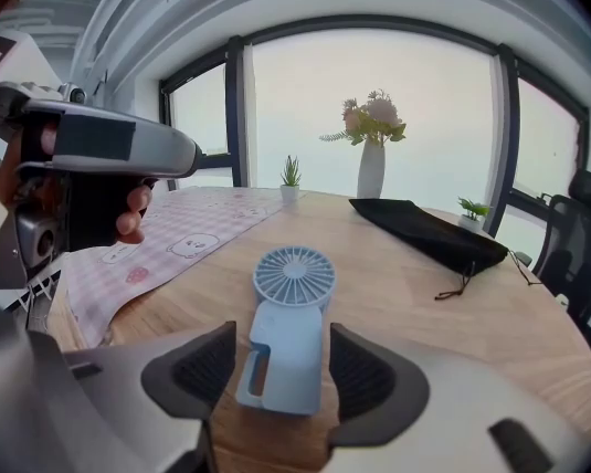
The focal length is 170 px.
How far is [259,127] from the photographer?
41.23 inches

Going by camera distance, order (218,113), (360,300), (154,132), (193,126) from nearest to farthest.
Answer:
(154,132) < (360,300) < (218,113) < (193,126)

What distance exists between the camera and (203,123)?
3.688 ft

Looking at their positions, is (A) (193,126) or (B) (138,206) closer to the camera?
(B) (138,206)

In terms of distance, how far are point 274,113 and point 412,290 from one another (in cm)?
122.3

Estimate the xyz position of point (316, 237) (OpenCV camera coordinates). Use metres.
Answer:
(0.037, 0.001, 0.294)

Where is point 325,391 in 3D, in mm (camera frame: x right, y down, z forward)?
(21, 99, 83)

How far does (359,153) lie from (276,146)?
54.3cm

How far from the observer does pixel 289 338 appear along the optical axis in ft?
0.26

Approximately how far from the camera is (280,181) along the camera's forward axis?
3.839 ft

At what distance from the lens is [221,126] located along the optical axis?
3.590 feet

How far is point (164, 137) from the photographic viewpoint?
6.3 cm

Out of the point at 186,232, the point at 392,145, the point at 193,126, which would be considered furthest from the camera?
the point at 193,126

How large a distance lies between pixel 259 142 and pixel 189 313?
4.044ft

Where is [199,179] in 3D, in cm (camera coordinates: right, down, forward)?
(-87.9, -53.7, 135.9)

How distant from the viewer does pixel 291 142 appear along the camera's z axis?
102.4 cm

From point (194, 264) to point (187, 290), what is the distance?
5.2 centimetres

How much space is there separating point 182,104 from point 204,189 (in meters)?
1.16

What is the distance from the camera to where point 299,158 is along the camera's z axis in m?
1.05

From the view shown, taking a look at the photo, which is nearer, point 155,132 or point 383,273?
point 155,132

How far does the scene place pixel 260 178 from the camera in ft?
3.98

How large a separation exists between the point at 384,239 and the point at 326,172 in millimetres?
840

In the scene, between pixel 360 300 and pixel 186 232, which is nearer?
pixel 360 300
